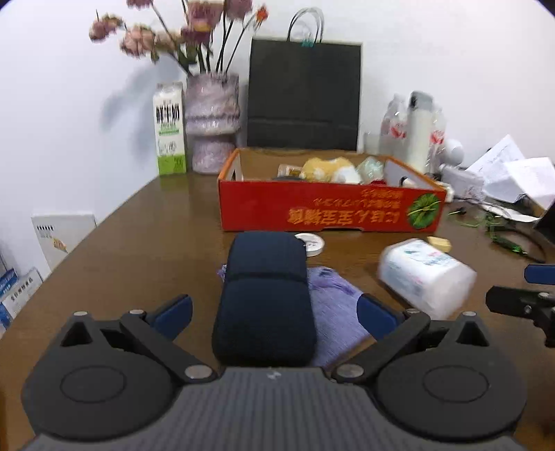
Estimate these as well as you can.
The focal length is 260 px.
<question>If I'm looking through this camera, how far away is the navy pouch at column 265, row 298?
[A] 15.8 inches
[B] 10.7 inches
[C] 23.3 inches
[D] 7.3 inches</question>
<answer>D</answer>
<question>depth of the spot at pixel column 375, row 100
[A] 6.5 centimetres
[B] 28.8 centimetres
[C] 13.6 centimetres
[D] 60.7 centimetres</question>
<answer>D</answer>
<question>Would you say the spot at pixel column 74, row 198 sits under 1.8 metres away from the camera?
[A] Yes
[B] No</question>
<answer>A</answer>
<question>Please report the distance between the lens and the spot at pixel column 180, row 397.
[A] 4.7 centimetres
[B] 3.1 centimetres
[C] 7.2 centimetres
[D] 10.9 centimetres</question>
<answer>A</answer>
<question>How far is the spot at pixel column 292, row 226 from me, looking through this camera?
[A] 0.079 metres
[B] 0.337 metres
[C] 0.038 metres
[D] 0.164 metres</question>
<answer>B</answer>
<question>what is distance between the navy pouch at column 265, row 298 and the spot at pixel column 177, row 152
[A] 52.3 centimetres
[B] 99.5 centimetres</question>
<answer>A</answer>
